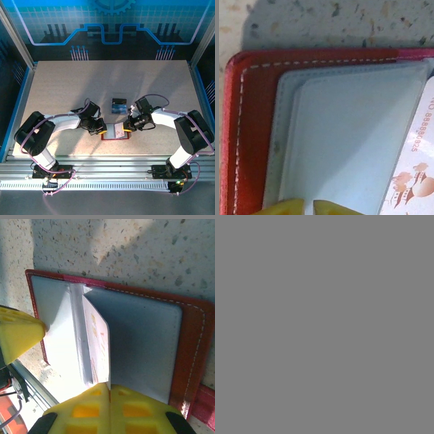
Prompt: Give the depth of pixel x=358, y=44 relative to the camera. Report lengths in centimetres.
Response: 8.9

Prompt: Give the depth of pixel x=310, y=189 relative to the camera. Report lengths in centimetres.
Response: 9.2

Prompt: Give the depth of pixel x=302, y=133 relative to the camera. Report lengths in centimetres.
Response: 7.9

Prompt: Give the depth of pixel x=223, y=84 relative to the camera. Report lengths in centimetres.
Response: 6.6

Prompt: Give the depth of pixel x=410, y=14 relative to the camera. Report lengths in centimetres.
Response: 9.7

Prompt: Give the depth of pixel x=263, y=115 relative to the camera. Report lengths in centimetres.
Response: 7.0

